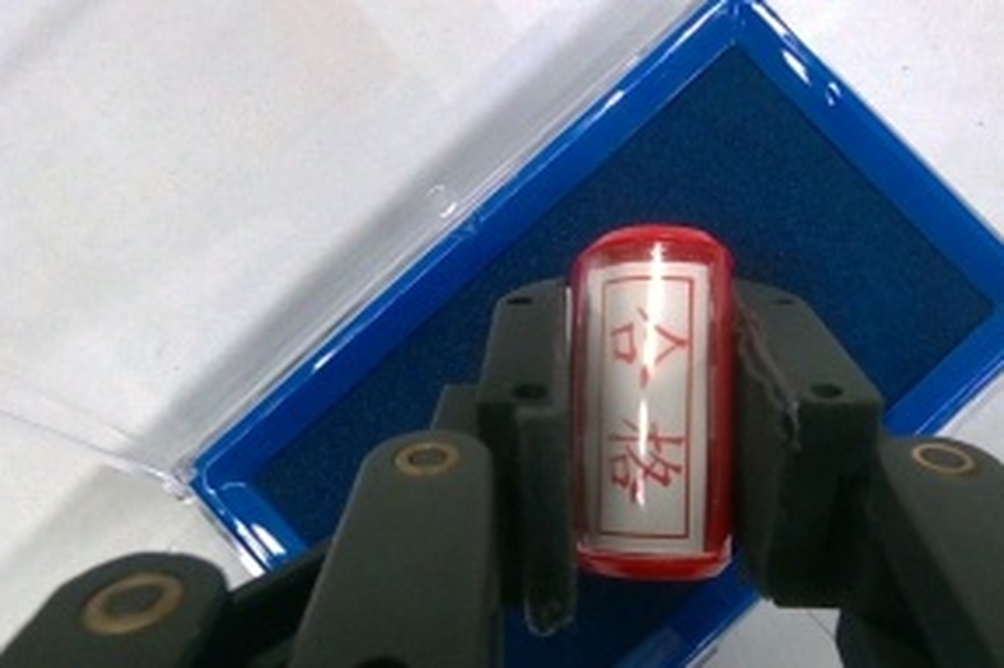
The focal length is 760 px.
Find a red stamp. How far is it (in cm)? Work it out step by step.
Position in the image: (652, 403)
Endpoints: (649, 225), (658, 578)
Size in pixels = √((658 − 649)² + (578 − 225)²) = 353 px
Actual size ≈ 4.8 cm
Depth = focal length × actual size ÷ size in pixels = 760 × 4.8 ÷ 353 = 10.3 cm
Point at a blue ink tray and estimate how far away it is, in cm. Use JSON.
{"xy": [774, 211], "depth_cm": 13.3}
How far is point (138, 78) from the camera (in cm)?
15.2
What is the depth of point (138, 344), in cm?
14.8
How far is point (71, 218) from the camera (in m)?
0.150
